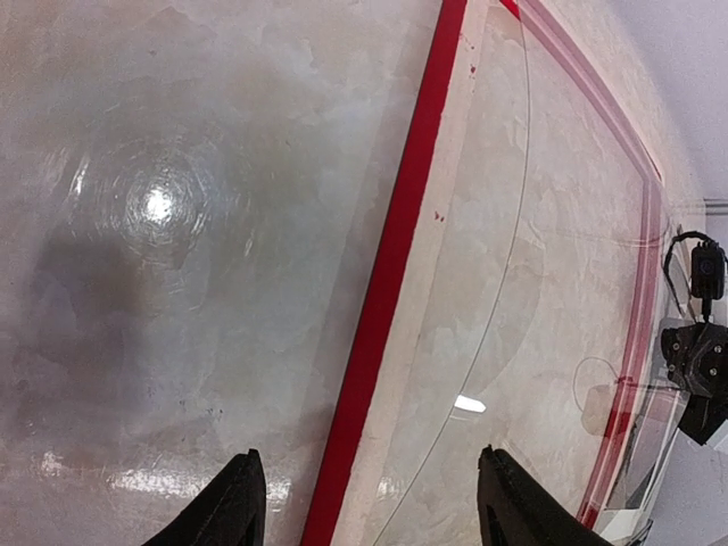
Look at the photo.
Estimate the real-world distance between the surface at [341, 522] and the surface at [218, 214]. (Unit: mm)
around 128mm
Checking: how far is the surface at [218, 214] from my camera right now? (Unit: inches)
around 4.9in
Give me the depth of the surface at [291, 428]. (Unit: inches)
around 5.6in
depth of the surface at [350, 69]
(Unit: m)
around 0.150m
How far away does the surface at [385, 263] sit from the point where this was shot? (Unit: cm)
around 15.8cm
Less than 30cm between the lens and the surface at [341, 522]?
yes
